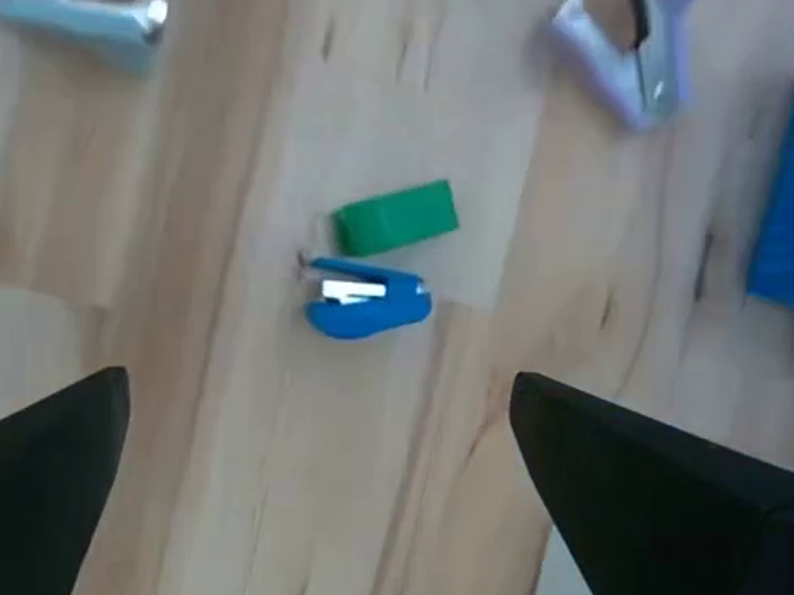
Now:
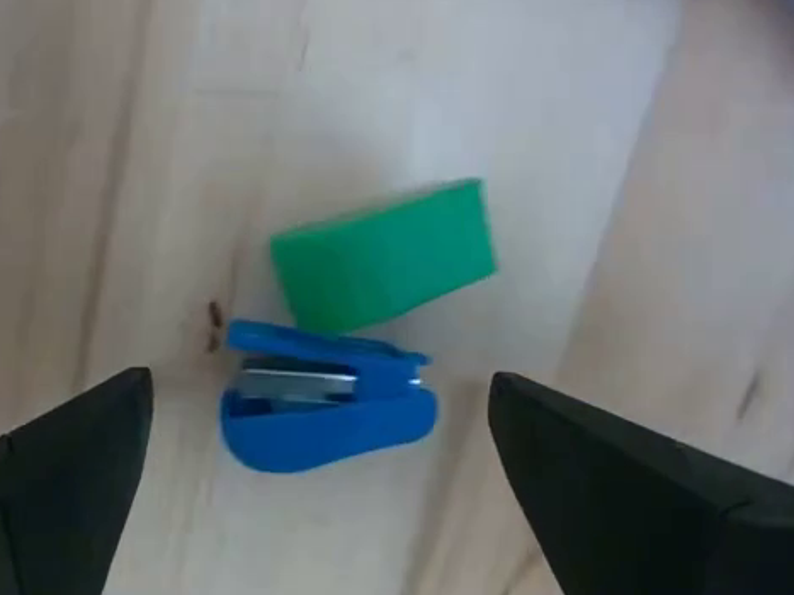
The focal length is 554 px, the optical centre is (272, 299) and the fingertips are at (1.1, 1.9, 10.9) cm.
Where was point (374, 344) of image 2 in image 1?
[393, 269]
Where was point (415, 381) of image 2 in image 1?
[418, 289]
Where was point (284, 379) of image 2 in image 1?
[346, 286]
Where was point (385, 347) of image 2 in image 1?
[400, 268]
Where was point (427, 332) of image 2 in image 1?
[422, 264]
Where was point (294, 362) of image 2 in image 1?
[351, 277]
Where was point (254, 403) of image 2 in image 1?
[329, 299]
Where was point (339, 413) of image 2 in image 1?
[376, 304]
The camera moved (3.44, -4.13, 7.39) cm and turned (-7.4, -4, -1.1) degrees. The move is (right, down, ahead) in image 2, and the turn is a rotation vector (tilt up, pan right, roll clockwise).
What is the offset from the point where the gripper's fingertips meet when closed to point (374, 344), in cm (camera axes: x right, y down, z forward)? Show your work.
In image 1: (393, 269)
Lens distortion: small
Corrected for the turn = (393, 269) rotated by (7.4, 4, 1.1) degrees = (438, 198)
Disparity in y = 198 - 344 = -146 px
Pixels from centre = 198 - 299 = -101 px
Depth = (focal length * move down - pixels from centre * move ahead) / disparity = (554 * (-4.13) - (-101) * 7.39) / (-146) = (-2288.02 - (-746.39)) / (-146) = -1541.63 / (-146) = 10.6 cm
Right of the camera = (x - centre x) * depth / focal length = (374 - 272) * 10.6 / 554 = 2.0 cm
Down from the camera = (y - centre y) * depth / focal length = (344 - 299) * 10.6 / 554 = 0.9 cm
From the fingertips = (right, down, depth) - fingertips = (2.0, 0.9, 10.6) - (1.1, 1.9, 10.9) = (0.9, -1.0, -0.3) cm
Is that point where the fingertips would close? maybe
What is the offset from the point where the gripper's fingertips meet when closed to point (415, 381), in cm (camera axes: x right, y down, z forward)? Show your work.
In image 1: (418, 289)
Lens distortion: small
Corrected for the turn = (418, 289) rotated by (7.4, 4, 1.1) degrees = (463, 219)
Disparity in y = 219 - 381 = -162 px
Pixels from centre = 219 - 299 = -80 px
Depth = (focal length * move down - pixels from centre * move ahead) / disparity = (554 * (-4.13) - (-80) * 7.39) / (-162) = (-2288.02 - (-591.2)) / (-162) = -1696.82 / (-162) = 10.5 cm
Right of the camera = (x - centre x) * depth / focal length = (415 - 272) * 10.5 / 554 = 2.7 cm
Down from the camera = (y - centre y) * depth / focal length = (381 - 299) * 10.5 / 554 = 1.6 cm
From the fingertips = (right, down, depth) - fingertips = (2.7, 1.6, 10.5) - (1.1, 1.9, 10.9) = (1.6, -0.3, -0.4) cm
Is that point where the fingertips would close? yes
